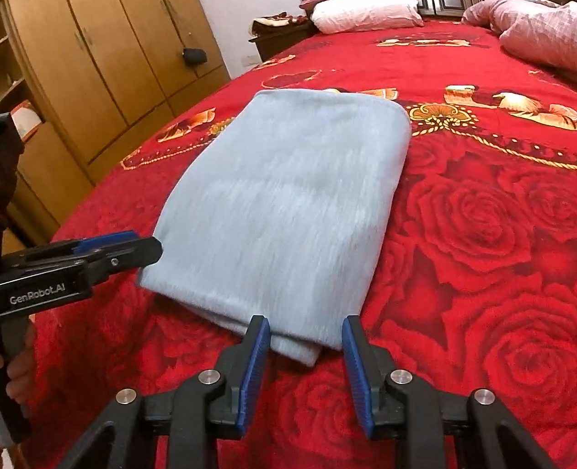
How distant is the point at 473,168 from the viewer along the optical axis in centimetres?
17.6

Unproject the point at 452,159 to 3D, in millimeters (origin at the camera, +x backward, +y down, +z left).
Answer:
(-188, -61, -127)

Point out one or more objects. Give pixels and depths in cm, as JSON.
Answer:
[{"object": "red bedspread", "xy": [512, 242], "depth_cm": 12.5}, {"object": "folded pants", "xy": [288, 215], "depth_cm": 15.2}]

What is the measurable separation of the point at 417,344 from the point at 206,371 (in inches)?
3.58

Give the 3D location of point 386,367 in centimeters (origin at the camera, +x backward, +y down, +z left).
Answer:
(-8.0, 4.3, -3.1)

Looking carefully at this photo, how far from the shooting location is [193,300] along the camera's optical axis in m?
0.148

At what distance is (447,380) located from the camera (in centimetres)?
9.5

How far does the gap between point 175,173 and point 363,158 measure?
260mm

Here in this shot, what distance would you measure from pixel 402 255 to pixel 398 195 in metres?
0.051

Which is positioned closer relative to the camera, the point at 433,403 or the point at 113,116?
the point at 433,403

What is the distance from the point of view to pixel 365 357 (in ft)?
0.280

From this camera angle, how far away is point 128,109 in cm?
154.7

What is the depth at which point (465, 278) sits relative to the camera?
0.404ft

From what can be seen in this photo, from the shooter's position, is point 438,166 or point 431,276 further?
point 438,166

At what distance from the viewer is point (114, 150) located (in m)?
1.530

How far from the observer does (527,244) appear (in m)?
0.120

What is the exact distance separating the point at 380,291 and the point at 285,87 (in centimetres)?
48.9

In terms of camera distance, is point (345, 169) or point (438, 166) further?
point (438, 166)
